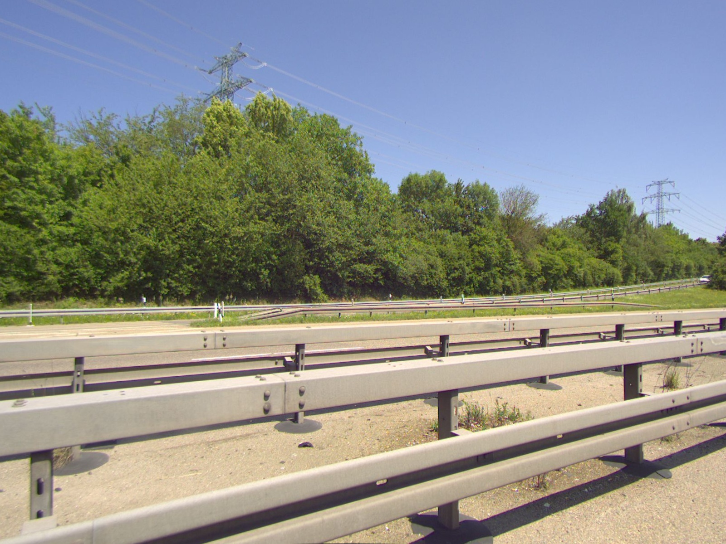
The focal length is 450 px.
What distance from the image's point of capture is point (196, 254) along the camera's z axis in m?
31.9

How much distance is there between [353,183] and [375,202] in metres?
2.95

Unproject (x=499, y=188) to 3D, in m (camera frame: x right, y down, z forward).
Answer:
(18.67, -11.04, 61.89)

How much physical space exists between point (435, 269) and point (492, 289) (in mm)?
12812

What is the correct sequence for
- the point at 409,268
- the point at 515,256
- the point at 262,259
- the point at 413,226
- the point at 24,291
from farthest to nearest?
the point at 515,256 > the point at 413,226 > the point at 409,268 > the point at 262,259 > the point at 24,291

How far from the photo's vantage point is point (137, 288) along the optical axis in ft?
98.6

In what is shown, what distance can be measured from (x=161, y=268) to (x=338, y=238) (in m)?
14.9

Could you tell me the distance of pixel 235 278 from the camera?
3461cm

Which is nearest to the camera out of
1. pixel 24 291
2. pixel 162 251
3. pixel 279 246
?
pixel 24 291

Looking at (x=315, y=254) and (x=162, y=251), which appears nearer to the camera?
(x=162, y=251)

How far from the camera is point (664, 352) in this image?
3.92 meters

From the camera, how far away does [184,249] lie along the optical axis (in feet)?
106

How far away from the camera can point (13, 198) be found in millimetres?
25810

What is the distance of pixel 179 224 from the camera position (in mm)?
32010

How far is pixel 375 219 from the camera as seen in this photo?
4402cm

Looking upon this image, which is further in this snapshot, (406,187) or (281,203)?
(406,187)

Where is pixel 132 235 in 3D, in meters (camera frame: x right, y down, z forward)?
(-15.56, -2.37, 29.77)

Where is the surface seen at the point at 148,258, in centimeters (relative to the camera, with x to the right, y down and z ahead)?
(-1433, -88, 2944)

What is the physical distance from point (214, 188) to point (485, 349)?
106 feet

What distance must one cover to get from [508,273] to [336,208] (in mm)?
28244

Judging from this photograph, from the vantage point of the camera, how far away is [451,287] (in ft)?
167

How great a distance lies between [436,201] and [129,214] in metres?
34.1

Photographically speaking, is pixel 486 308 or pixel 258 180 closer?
pixel 486 308
